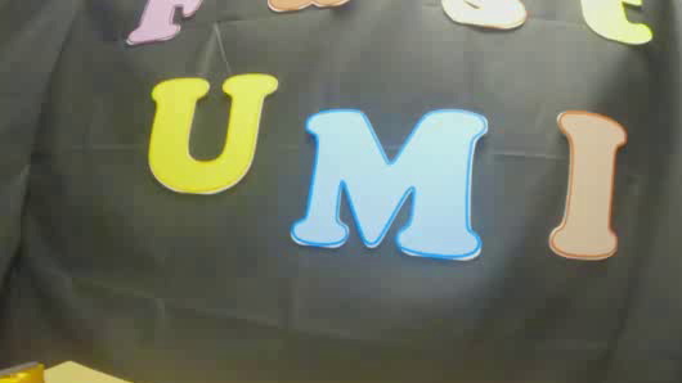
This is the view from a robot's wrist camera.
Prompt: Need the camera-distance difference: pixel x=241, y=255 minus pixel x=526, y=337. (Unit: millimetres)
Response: Approx. 153 millimeters

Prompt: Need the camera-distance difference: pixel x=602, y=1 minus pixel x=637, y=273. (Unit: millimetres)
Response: Approx. 160 millimeters

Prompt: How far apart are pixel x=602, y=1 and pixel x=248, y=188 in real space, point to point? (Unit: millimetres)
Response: Approx. 1010 millimeters

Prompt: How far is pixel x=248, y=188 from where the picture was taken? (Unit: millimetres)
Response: Approx. 835 millimeters

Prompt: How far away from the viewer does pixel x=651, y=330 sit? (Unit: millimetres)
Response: Approx. 587 millimeters

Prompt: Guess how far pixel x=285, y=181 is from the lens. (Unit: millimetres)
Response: Approx. 822 millimeters

